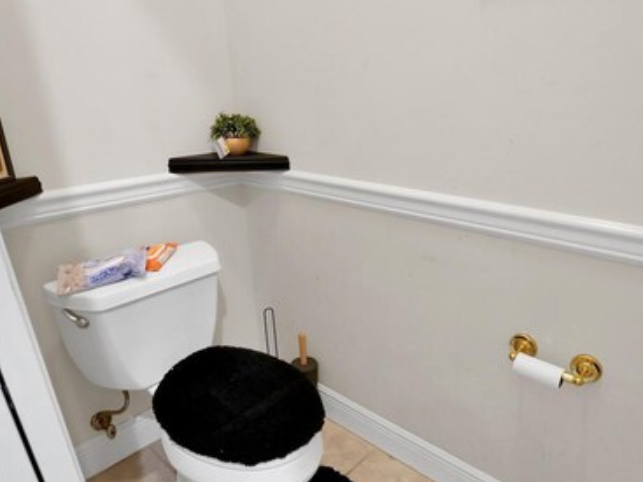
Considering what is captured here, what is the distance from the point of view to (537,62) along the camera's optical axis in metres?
0.93

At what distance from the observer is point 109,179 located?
142 cm

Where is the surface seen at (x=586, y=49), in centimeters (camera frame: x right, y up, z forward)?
(50, 36, 87)

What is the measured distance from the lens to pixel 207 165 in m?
1.49

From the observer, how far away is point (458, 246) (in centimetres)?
115

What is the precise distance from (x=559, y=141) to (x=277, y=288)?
1091 millimetres

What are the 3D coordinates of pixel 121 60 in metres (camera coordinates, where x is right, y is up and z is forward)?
(-0.53, 0.48, 1.38)

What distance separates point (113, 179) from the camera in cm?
143

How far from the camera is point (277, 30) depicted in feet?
4.64

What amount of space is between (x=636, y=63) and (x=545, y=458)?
928 mm

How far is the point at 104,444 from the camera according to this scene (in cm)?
156

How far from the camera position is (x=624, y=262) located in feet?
2.90

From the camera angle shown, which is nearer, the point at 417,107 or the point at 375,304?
the point at 417,107

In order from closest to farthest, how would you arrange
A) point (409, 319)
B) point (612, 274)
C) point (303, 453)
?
point (612, 274) < point (303, 453) < point (409, 319)

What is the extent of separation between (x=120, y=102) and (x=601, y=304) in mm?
1336

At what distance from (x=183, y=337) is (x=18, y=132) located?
65cm

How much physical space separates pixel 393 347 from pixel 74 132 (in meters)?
1.06

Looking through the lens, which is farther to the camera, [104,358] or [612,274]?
[104,358]

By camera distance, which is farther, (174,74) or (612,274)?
(174,74)

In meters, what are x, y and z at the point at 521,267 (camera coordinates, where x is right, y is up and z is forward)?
(0.47, -0.06, 1.05)

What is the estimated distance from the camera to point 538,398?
1094 mm

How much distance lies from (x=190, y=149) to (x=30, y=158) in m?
0.43

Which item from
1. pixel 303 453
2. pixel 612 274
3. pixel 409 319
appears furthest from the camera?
pixel 409 319
